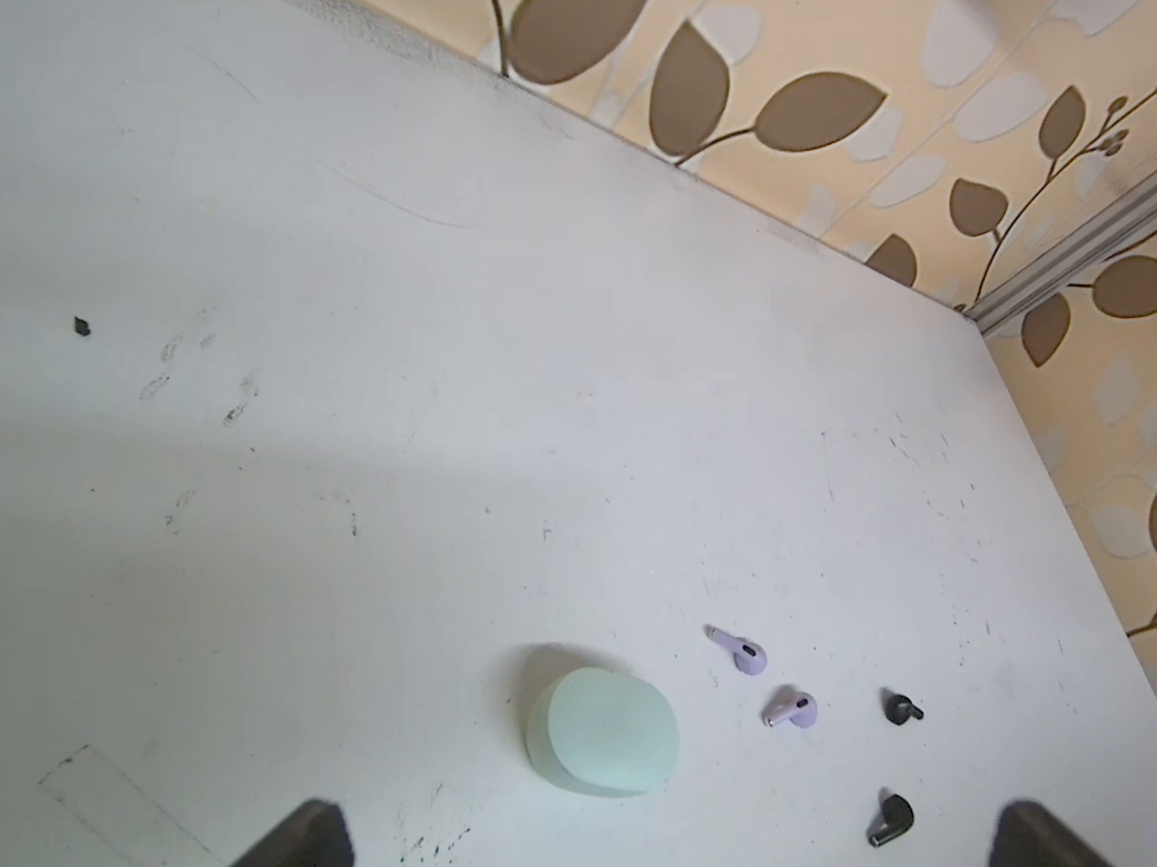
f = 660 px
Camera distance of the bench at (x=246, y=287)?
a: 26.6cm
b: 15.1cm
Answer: a
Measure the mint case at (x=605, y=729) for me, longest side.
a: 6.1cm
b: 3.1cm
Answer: a
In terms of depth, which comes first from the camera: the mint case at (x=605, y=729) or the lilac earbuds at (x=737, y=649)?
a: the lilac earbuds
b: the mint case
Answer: b
